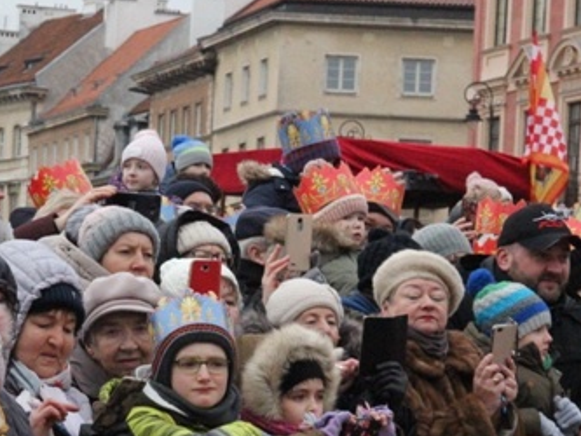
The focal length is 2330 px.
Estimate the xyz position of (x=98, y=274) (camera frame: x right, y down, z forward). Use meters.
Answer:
(-0.70, 0.21, 8.54)

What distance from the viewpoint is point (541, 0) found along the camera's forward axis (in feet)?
200

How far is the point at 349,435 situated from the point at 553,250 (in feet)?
7.04

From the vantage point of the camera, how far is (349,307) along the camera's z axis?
355 inches

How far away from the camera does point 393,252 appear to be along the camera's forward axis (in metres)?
9.41

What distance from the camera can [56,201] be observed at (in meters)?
11.1

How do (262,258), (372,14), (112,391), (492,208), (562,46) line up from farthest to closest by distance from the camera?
(372,14), (562,46), (492,208), (262,258), (112,391)

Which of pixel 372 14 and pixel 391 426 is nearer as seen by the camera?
pixel 391 426

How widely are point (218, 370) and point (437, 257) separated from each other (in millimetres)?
1730

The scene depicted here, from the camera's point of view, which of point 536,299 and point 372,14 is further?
point 372,14

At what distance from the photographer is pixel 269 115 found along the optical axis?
242 ft

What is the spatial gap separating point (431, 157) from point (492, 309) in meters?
10.5

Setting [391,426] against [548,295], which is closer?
[391,426]

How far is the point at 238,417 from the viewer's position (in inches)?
287

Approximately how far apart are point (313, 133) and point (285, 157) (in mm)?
235

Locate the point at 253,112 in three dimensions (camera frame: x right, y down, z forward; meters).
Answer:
(-1.19, -3.42, 75.50)

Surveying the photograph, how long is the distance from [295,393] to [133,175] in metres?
4.23

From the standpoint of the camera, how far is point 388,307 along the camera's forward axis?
28.2 feet

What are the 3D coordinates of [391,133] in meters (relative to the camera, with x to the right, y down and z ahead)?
(3.16, -2.64, 72.98)

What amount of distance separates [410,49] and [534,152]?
5606cm

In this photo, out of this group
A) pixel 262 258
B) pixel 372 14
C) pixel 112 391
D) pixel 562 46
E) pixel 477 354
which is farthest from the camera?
pixel 372 14

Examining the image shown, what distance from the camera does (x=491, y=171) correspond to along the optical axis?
19250 mm

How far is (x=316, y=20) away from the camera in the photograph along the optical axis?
240 feet
